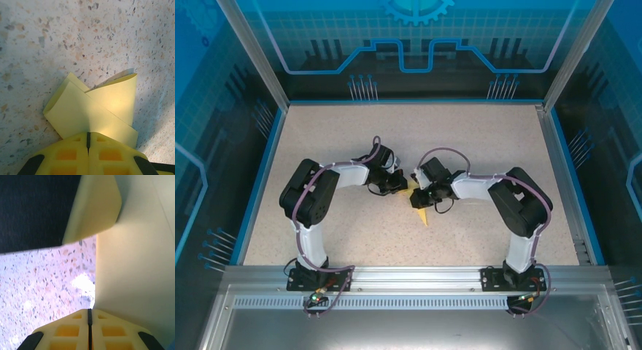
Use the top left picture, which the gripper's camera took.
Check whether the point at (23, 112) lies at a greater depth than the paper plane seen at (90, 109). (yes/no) no
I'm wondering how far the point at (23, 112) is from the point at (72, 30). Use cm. roughly 4 centimeters
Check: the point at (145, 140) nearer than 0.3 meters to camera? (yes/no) yes
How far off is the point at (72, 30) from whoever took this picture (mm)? roughly 65 millimeters
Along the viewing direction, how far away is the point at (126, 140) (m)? roughly 0.13 meters
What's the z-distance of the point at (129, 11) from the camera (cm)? roughly 8 centimeters
